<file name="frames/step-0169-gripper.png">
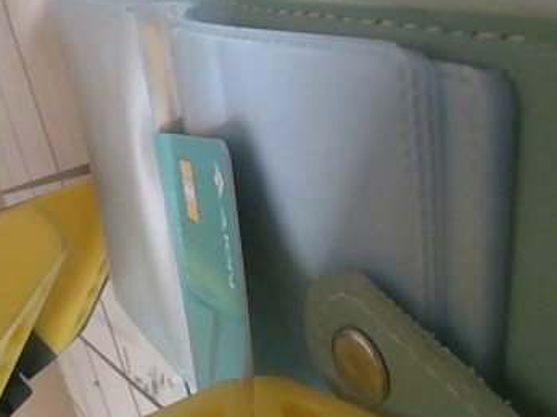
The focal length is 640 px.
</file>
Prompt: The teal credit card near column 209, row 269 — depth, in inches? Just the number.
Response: 4.7

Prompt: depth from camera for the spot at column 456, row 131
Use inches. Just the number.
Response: 2.5

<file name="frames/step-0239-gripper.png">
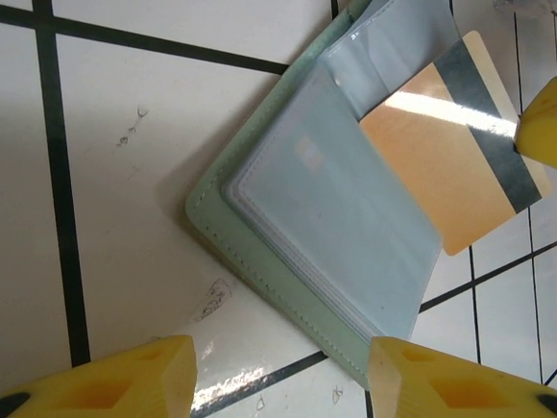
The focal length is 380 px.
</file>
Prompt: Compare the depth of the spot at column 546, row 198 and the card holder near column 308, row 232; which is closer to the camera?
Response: card holder near column 308, row 232

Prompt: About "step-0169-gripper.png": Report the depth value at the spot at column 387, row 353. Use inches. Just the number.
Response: 3.2

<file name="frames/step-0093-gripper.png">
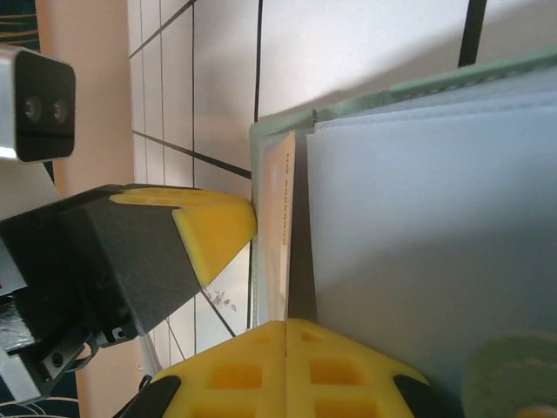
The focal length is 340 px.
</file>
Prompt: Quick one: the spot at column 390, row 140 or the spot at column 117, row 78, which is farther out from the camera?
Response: spot at column 117, row 78

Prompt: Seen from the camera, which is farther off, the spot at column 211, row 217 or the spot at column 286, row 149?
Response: spot at column 211, row 217

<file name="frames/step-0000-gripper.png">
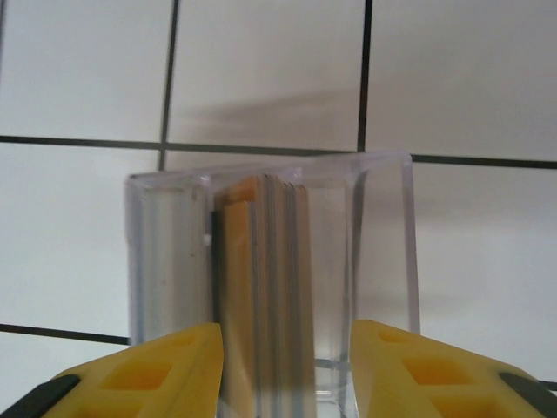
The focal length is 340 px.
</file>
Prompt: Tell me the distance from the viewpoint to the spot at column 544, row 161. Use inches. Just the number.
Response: 6.2

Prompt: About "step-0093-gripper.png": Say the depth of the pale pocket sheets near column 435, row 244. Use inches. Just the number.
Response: 2.6

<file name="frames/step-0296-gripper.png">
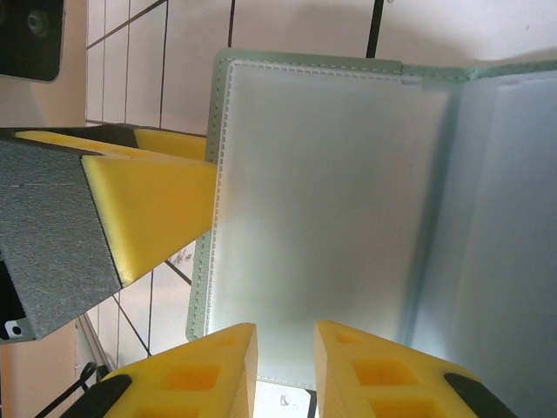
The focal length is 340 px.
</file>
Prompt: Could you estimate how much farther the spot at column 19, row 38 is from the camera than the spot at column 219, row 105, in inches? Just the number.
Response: 0.8

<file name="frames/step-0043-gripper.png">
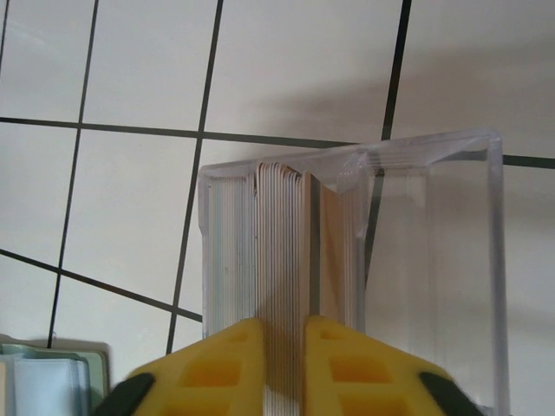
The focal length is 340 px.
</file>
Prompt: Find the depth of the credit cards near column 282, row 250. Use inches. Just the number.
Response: 3.7

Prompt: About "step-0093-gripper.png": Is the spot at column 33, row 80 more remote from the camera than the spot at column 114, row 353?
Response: no

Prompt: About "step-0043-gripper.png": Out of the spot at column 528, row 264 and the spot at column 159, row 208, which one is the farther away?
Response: spot at column 159, row 208

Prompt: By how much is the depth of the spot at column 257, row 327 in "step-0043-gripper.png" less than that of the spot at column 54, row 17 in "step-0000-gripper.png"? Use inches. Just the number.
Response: 3.9

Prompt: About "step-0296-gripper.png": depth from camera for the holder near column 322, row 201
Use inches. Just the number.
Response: 3.9

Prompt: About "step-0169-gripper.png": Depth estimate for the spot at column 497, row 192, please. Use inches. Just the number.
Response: 2.5

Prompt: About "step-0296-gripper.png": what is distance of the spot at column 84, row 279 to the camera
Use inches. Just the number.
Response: 3.5

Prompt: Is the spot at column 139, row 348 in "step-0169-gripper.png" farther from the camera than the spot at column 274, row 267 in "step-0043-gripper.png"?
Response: yes

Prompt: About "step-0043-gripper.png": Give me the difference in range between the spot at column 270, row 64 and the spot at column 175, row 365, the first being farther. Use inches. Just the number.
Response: 4.2

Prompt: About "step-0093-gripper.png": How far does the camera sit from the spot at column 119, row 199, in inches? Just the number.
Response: 5.7

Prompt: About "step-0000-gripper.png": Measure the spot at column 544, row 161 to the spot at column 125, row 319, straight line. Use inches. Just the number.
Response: 8.5

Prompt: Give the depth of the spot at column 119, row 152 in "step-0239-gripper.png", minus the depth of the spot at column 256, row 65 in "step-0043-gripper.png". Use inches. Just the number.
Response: -3.3

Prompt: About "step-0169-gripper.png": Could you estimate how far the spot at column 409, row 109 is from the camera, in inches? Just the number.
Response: 2.8

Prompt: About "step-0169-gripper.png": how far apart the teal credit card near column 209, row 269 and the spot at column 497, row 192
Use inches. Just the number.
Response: 2.6

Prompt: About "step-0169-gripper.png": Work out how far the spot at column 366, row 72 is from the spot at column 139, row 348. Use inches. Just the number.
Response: 8.1

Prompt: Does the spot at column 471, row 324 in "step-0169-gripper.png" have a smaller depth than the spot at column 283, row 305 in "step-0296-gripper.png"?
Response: yes

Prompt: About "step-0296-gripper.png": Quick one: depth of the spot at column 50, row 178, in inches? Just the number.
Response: 3.3

